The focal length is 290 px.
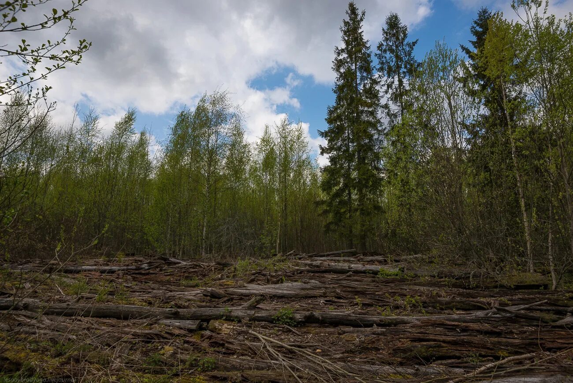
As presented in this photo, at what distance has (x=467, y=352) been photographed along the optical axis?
373 centimetres

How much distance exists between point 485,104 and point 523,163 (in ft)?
8.00

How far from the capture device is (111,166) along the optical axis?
19594mm

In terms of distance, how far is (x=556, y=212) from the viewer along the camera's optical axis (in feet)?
27.0

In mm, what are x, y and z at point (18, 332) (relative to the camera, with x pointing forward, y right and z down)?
(3287, -3093, 1619)

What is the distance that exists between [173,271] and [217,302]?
12.4 feet

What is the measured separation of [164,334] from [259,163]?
18.9 meters

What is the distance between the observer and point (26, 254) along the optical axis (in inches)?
430

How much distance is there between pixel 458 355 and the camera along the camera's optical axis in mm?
3721

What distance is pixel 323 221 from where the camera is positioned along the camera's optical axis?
26.3m

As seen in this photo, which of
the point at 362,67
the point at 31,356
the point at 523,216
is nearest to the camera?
the point at 31,356

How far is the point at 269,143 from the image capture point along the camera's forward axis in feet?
71.9

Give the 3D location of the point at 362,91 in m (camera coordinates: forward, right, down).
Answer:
(18.66, 5.00, -6.53)

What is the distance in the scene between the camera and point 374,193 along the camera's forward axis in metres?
17.7

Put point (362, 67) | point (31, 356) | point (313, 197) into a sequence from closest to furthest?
point (31, 356)
point (362, 67)
point (313, 197)

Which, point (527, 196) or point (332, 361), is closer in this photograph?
point (332, 361)

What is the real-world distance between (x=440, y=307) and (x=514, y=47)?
7.71 m

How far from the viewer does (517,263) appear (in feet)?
31.0

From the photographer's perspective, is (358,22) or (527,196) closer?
(527,196)

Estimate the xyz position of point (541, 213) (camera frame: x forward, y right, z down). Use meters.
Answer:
(8.73, 7.81, 0.68)

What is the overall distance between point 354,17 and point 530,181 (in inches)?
627

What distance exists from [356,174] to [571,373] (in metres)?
15.6

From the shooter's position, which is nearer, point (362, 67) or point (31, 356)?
point (31, 356)
